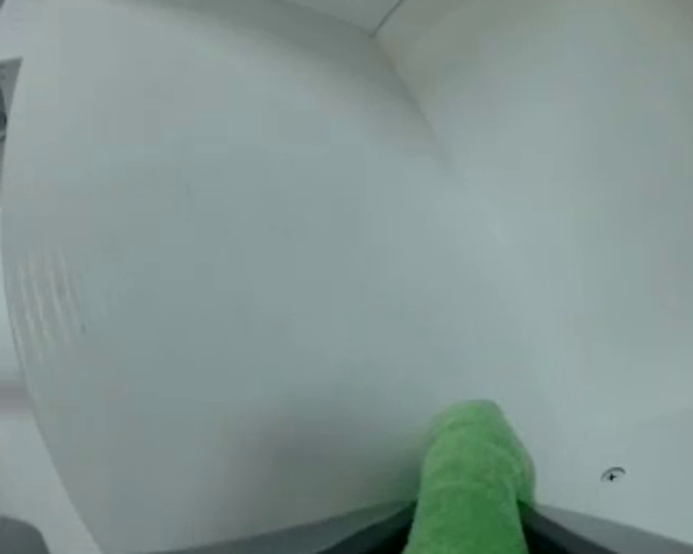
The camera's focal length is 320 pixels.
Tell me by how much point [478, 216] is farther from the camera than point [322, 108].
About 3.6 cm.
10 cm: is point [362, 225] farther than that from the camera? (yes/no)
Yes.
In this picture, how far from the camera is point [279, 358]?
About 11.1 cm.
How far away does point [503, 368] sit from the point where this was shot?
About 16.1 cm.
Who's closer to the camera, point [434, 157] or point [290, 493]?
Point [290, 493].
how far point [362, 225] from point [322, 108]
About 7.8 cm.
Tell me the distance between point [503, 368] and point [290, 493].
About 13.1 cm.
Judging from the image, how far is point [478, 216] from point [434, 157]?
About 5.3 cm.
